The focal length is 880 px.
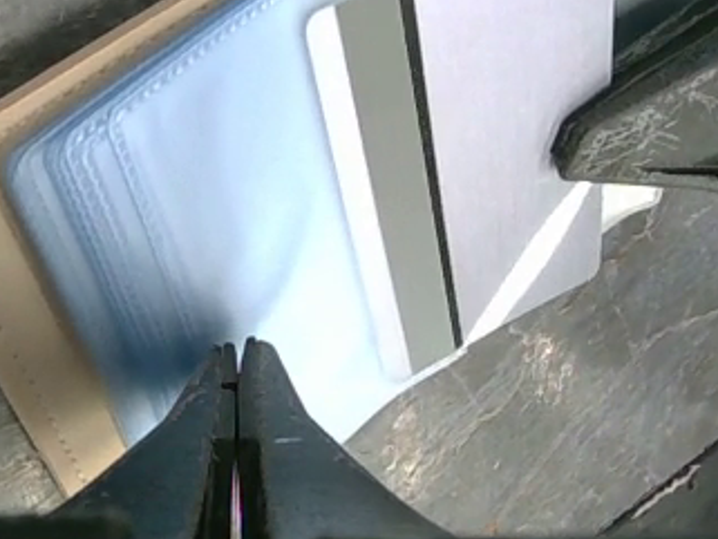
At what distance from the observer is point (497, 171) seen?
0.17m

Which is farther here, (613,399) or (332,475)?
(613,399)

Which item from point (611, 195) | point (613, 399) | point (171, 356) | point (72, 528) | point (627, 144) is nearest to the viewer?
point (72, 528)

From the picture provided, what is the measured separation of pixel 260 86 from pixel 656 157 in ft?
0.26

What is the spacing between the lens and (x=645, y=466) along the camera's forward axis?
316mm

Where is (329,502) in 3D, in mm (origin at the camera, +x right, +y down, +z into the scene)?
(-3, 22, 83)

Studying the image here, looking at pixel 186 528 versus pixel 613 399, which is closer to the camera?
pixel 186 528

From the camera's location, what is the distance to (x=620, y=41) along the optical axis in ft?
0.58

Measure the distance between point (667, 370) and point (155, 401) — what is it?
20.5 cm

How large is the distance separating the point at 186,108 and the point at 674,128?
0.295 ft

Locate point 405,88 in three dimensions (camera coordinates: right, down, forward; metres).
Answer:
(0.007, -0.030, 0.146)

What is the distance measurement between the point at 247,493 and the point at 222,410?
0.03 metres

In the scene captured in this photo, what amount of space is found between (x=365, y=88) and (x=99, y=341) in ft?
0.19

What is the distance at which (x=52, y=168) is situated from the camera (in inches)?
4.45

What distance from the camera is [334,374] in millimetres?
169

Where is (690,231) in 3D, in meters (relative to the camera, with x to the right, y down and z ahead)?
(0.096, -0.011, 0.271)

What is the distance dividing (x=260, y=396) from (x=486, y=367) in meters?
0.12

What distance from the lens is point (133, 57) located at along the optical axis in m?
0.12

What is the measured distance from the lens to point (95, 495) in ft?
0.27

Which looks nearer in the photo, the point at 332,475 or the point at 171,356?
the point at 332,475

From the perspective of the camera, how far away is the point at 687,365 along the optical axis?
1.015 ft

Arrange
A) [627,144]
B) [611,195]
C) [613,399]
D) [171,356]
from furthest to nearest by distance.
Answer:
[613,399] → [611,195] → [627,144] → [171,356]

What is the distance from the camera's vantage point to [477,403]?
226 mm
